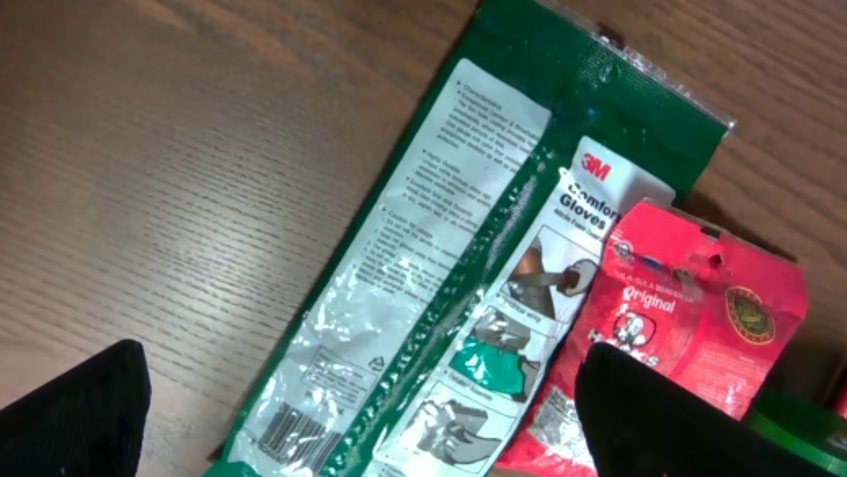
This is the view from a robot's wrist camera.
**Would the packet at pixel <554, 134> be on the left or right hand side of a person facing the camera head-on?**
left

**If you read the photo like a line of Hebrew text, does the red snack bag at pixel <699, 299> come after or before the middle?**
before

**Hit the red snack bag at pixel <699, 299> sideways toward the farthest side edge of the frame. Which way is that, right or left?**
left

